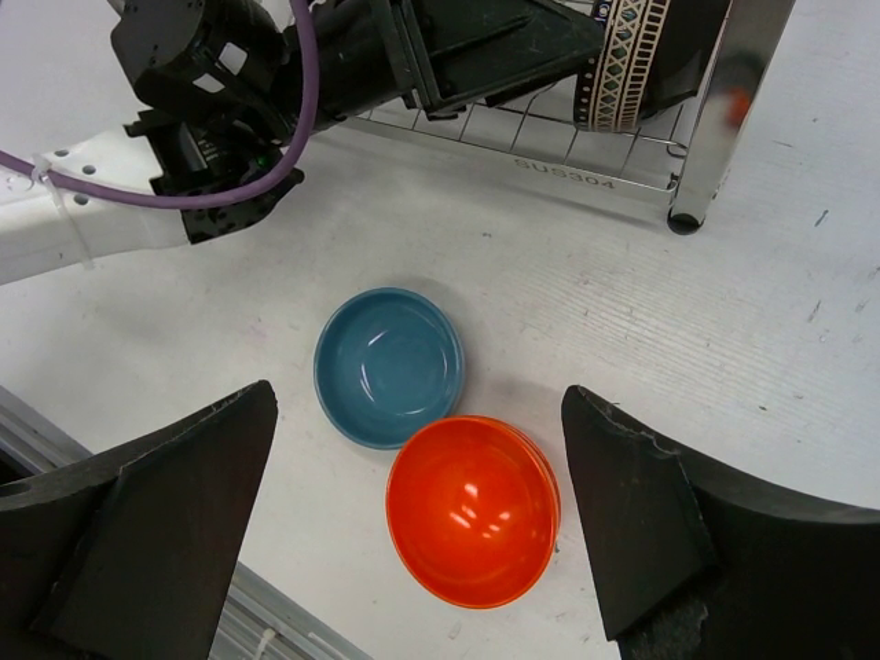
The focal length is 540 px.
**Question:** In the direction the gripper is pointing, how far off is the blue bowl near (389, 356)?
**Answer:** ~7.0 inches

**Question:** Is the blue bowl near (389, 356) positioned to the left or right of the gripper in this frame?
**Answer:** Left

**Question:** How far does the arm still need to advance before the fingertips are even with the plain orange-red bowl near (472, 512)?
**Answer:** ~2.0 inches

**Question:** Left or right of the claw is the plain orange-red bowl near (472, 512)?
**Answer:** Right

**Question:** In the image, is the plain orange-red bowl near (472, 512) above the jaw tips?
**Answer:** No

